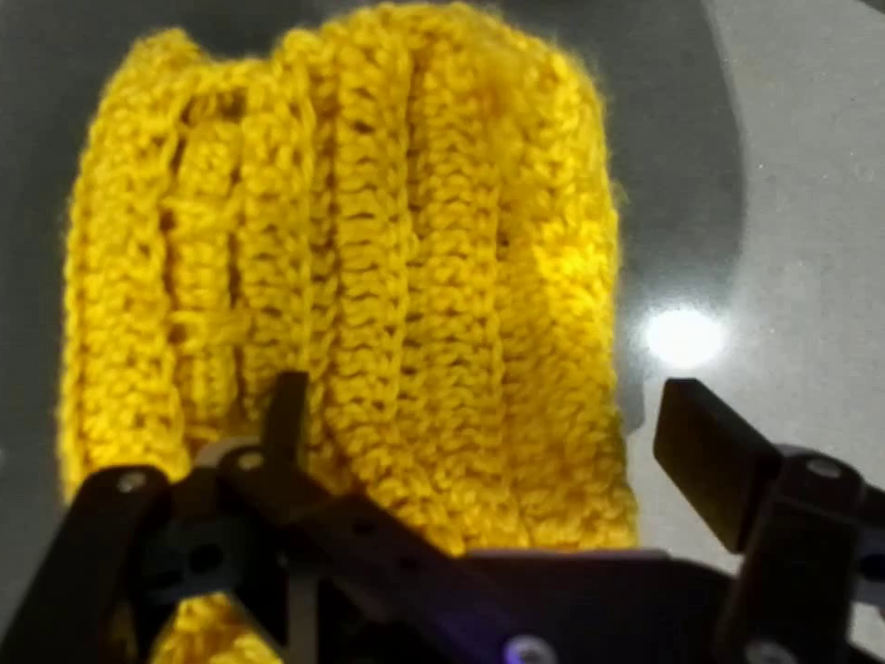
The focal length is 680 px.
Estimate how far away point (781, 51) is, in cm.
22.5
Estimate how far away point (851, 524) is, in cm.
9.5
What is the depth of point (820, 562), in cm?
8.7
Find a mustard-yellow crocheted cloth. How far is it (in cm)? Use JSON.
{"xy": [373, 277], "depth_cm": 15.8}
